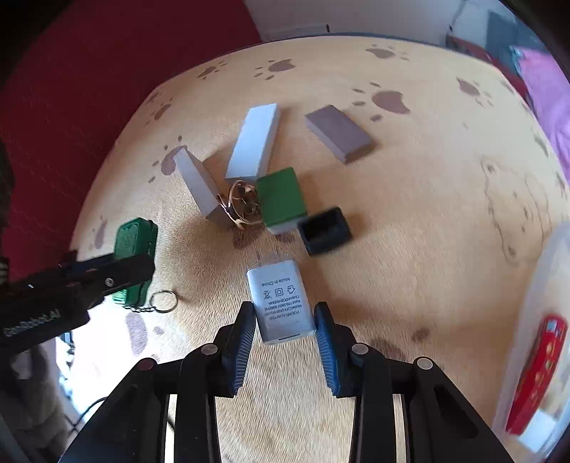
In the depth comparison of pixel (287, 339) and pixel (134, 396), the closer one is pixel (134, 396).
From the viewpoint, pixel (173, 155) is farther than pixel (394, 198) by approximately 8 centimeters.
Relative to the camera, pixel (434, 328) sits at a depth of 11 centimeters.
